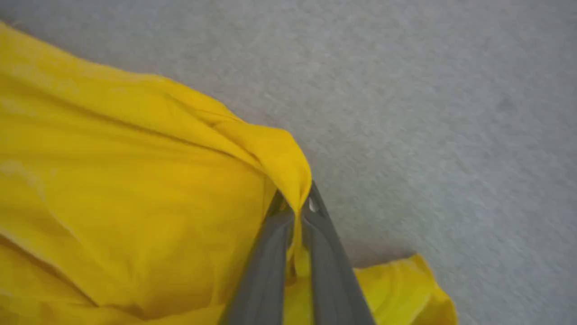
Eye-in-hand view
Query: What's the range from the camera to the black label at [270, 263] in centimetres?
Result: No black label in view
